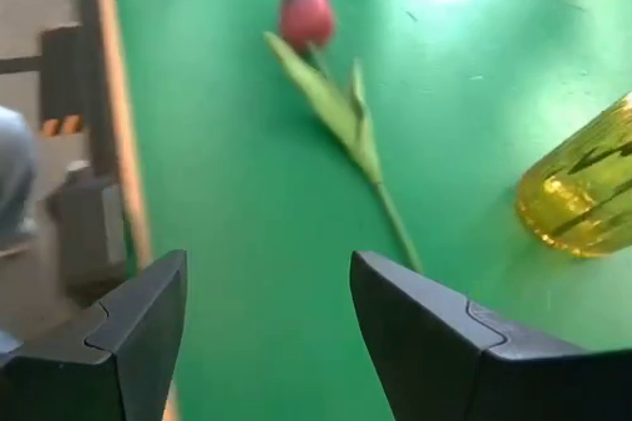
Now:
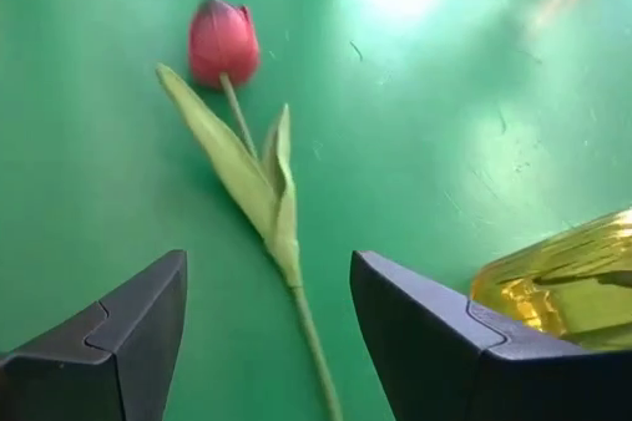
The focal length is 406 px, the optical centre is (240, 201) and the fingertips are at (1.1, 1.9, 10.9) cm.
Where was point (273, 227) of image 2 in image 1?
[356, 143]
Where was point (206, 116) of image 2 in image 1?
[300, 66]
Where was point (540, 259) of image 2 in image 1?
[567, 154]
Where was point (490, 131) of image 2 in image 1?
[535, 69]
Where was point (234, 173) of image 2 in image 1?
[324, 106]
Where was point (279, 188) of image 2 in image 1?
[359, 115]
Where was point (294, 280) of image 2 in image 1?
[376, 178]
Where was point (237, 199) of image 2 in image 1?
[328, 125]
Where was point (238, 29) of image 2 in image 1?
[317, 4]
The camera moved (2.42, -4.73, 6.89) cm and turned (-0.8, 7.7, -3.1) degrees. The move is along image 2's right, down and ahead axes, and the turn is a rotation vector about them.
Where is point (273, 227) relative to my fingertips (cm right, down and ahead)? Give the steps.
Match in image 1: (356, 143)
Lens distortion: small
Without the rotation = (356, 143) rotated by (0.8, -7.7, 3.1) degrees = (302, 144)
Shift in y = 144 − 227 = -83 px
Pixels from centre = 144 − 201 = -57 px
Depth = (focal length × move down − pixels from centre × move ahead) ÷ shift = (406 × (-4.73) − (-57) × 6.89) ÷ (-83) = (-1920.38 − (-392.73)) ÷ (-83) = -1527.65 ÷ (-83) = 18.4 cm
Right of the camera = (x − centre x) × depth ÷ focal length = (273 − 240) × 18.4 ÷ 406 = 1.5 cm
Down from the camera = (y − centre y) × depth ÷ focal length = (227 − 201) × 18.4 ÷ 406 = 1.2 cm
From the fingertips = (right, down, depth) − fingertips = (1.5, 1.2, 18.4) − (1.1, 1.9, 10.9) = (0.4, -0.7, 7.5) cm
Between the fingers? no
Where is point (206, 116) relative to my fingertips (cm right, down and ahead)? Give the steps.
Match in image 1: (300, 66)
Lens distortion: small
Without the rotation = (300, 66) rotated by (0.8, -7.7, 3.1) degrees = (252, 63)
Shift in y = 63 − 116 = -53 px
Pixels from centre = 63 − 201 = -138 px
Depth = (focal length × move down − pixels from centre × move ahead) ÷ shift = (406 × (-4.73) − (-138) × 6.89) ÷ (-53) = (-1920.38 − (-950.82)) ÷ (-53) = -969.56 ÷ (-53) = 18.3 cm
Right of the camera = (x − centre x) × depth ÷ focal length = (206 − 240) × 18.3 ÷ 406 = -1.5 cm
Down from the camera = (y − centre y) × depth ÷ focal length = (116 − 201) × 18.3 ÷ 406 = -3.8 cm
From the fingertips = (right, down, depth) − fingertips = (-1.5, -3.8, 18.3) − (1.1, 1.9, 10.9) = (-2.6, -5.7, 7.4) cm
Between the fingers? no
